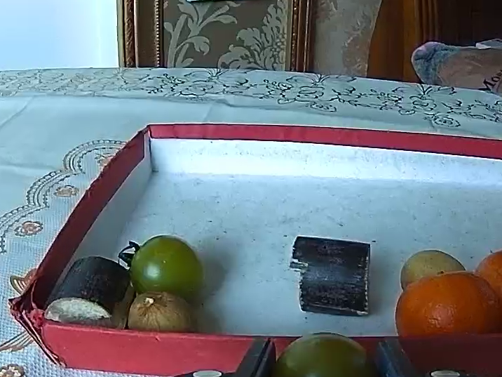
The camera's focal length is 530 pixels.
If something were placed exactly halfway between the brown fruit at (160, 312) and the dark block at (331, 274), would it appear to the left of the brown fruit at (160, 312)? Format: JSON Answer: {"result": "no"}
Cropping steadily from the right border, which object starts losing pixels first: the brown fruit at (160, 312) or the round green fruit at (324, 375)? Format: JSON Answer: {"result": "the round green fruit"}
If the arm drove the camera straight at either of the dark block at (331, 274) or the round green fruit at (324, 375) at the same speed, which would leave less time to stop before impact? Format: JSON Answer: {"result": "the round green fruit"}
If the brown fruit at (160, 312) were moved to exactly where the round green fruit at (324, 375) is, would it look smaller in the photo? Format: JSON Answer: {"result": "no"}
With x increasing rightward, is the step dx from the dark block at (331, 274) to the image centre positive? Format: JSON Answer: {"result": "no"}
